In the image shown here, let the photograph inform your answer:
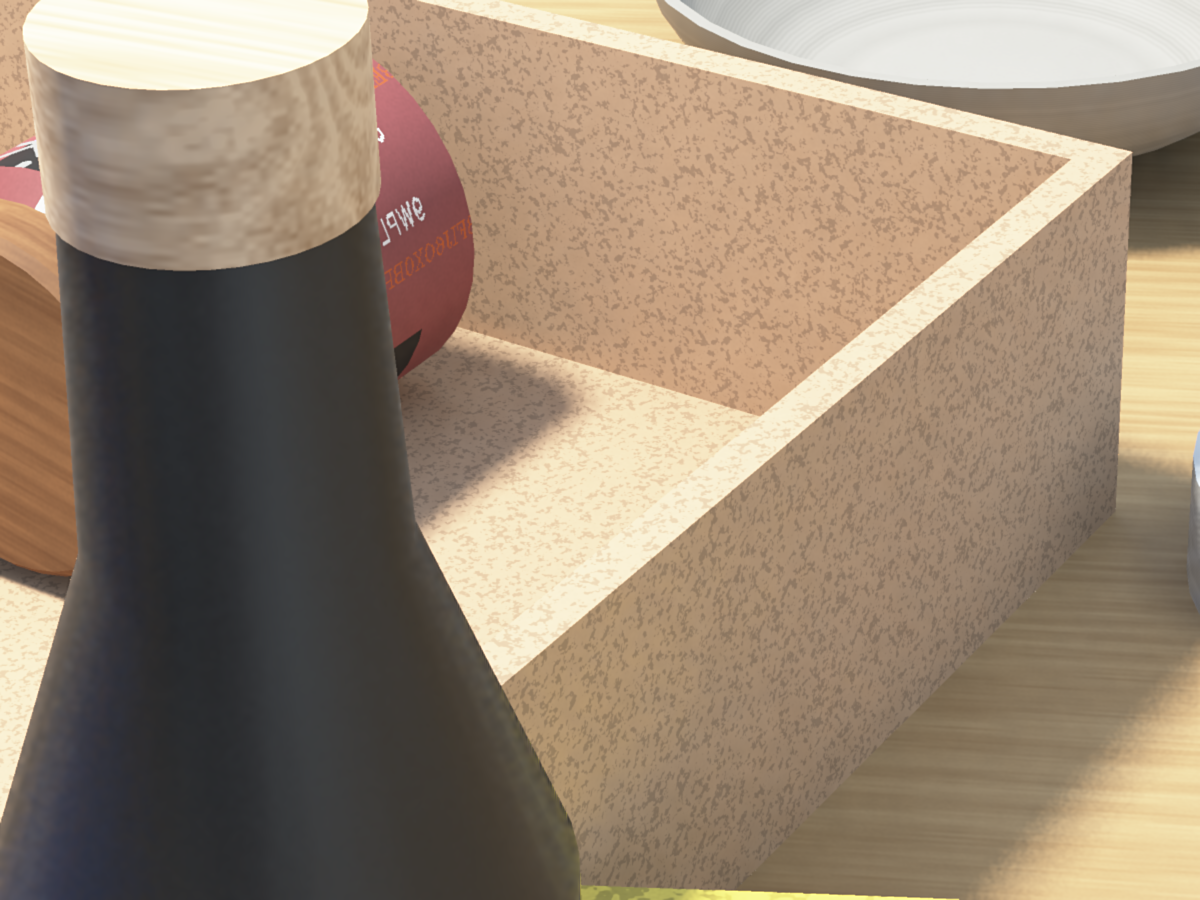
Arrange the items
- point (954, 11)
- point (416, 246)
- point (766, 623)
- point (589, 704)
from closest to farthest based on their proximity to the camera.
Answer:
point (589, 704) → point (766, 623) → point (416, 246) → point (954, 11)

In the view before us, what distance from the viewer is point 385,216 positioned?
66.4cm

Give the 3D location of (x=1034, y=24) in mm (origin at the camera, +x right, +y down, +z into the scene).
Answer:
(104, -102, 857)

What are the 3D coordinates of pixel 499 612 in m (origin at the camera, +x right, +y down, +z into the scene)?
(-0.018, 0.029, 0.645)

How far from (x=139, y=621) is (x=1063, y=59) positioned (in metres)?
0.546

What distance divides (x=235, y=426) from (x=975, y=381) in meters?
0.305

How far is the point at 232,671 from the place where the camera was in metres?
0.325

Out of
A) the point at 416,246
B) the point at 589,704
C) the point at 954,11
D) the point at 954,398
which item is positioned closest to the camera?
the point at 589,704

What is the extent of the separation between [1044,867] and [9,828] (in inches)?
10.57

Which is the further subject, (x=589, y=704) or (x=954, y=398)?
(x=954, y=398)

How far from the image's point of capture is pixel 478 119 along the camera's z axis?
0.709 metres

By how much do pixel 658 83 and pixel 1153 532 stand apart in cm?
12.6

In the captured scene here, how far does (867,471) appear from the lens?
1.896 feet

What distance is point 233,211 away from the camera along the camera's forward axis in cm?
30.4

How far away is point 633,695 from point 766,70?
0.178 metres

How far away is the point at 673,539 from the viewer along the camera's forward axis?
0.528 metres

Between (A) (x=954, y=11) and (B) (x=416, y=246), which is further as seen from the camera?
(A) (x=954, y=11)

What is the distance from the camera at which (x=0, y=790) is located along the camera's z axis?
1.977 ft

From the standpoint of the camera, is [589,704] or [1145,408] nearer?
[589,704]

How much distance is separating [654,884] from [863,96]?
175mm

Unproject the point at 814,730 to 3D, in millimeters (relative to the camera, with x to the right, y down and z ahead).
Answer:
(35, 46, 587)

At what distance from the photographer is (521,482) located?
0.684 meters

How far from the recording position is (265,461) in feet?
1.038
